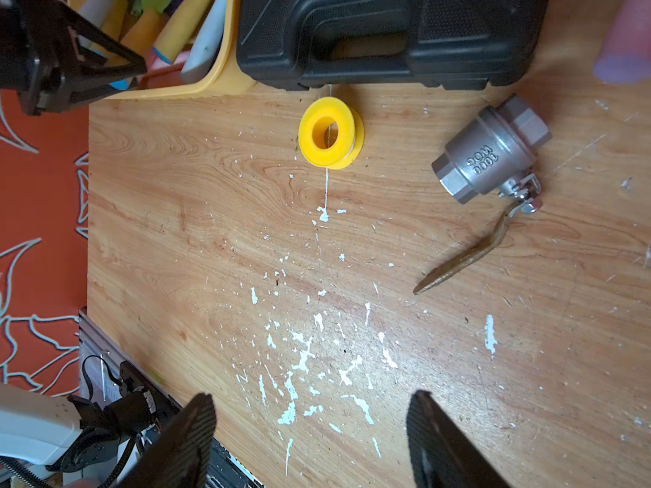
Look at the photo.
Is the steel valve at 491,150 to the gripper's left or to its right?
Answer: Right
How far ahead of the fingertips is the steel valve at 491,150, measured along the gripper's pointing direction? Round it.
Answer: 0.13 metres
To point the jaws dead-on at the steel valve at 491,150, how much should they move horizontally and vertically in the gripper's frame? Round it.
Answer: 0.11 metres right and 0.05 metres up
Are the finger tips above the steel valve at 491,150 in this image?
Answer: No
